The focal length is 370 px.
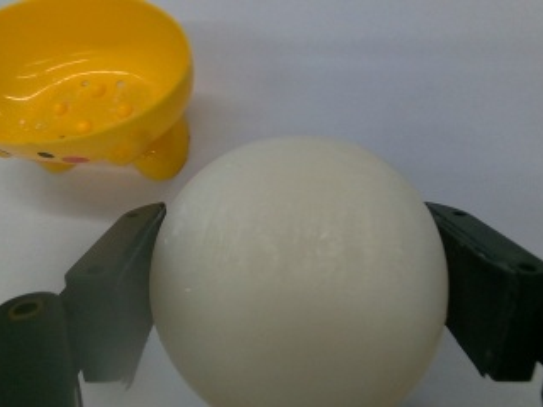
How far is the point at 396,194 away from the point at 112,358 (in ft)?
0.204

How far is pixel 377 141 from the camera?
171mm

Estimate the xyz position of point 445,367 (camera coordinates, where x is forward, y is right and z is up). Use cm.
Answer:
(13.8, 6.4, -6.0)

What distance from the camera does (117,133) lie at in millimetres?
133

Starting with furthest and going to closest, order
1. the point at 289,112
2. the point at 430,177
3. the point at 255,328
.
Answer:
the point at 289,112 → the point at 430,177 → the point at 255,328

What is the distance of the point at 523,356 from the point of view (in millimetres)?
69

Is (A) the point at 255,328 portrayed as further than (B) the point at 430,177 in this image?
No

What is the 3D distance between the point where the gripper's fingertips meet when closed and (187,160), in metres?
0.092

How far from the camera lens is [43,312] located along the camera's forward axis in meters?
0.060

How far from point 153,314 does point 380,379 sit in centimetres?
4.6

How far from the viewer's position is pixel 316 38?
195mm

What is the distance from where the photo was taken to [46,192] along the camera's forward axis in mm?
194

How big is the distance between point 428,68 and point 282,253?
153 mm

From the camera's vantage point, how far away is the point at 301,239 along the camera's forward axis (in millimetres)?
66

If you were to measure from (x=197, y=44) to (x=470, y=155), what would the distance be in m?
0.153

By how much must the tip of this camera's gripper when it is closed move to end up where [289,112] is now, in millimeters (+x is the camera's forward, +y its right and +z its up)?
(71, 4, 52)

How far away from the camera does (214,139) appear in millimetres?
186

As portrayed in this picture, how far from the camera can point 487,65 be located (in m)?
0.173

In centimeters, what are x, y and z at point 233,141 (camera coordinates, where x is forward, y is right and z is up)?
(18.4, -1.9, 3.1)

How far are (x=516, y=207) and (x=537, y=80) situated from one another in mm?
62

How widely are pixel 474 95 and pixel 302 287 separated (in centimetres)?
15.1

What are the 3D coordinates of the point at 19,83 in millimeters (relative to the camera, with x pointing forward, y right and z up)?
(177, -125, 59)

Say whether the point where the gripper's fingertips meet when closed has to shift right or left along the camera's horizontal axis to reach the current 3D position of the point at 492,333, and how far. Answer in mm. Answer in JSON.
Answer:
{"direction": "right", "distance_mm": 37}

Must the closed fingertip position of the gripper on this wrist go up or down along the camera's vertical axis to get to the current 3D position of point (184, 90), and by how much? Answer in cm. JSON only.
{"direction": "up", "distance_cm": 5.0}

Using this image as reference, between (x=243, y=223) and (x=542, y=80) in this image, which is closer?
(x=243, y=223)

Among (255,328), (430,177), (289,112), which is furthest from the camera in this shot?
(289,112)

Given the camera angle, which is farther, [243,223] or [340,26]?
[340,26]
